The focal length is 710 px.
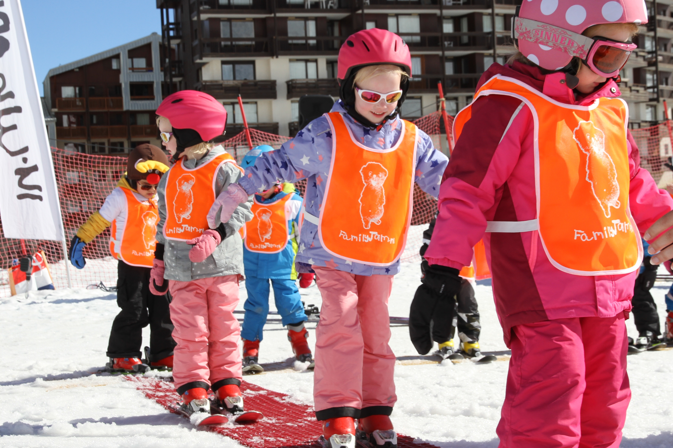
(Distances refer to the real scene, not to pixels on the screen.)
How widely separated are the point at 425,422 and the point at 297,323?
212 cm

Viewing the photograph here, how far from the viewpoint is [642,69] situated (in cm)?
4984

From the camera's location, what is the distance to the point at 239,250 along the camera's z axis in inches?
165

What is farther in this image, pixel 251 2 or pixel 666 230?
pixel 251 2

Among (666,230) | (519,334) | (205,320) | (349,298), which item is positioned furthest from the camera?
(205,320)

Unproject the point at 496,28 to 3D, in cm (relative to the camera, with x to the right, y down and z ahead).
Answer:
(925, -1134, 4050)

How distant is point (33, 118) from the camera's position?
8.56 meters

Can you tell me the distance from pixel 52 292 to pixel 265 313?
6.60 m

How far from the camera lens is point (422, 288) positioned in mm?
2086

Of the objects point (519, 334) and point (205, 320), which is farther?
point (205, 320)

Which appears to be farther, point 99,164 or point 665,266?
point 99,164

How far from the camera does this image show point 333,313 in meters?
3.11

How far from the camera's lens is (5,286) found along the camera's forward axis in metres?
13.4

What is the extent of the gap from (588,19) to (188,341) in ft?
9.05

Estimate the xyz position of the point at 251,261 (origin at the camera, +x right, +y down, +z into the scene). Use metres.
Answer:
(-0.70, 0.31, 5.84)

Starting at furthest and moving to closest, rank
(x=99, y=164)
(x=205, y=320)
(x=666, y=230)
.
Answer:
(x=99, y=164) > (x=205, y=320) > (x=666, y=230)

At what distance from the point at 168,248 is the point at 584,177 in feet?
8.76

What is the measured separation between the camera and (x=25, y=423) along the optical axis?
379cm

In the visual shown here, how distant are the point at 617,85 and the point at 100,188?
17.2m

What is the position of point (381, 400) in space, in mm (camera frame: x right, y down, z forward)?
(203, 795, 3198)

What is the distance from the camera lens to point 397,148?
10.7 feet

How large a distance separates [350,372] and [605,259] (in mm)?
1331

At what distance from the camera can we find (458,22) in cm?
4085
